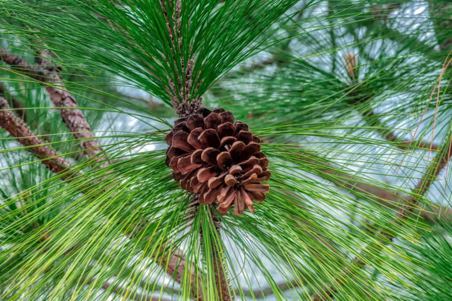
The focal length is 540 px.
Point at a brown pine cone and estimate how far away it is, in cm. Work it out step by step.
Location: (218, 160)
Opposite edges: (175, 120), (261, 201)
Size in pixels = √((261 - 175)² + (201 - 120)²) = 118 px
Real size ≈ 9.5 cm
Depth = focal length × real size / size in pixels = 540 × 9.5 / 118 = 43.5 cm
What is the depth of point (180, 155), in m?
0.448
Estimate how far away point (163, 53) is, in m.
0.462
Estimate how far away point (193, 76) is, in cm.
47.5
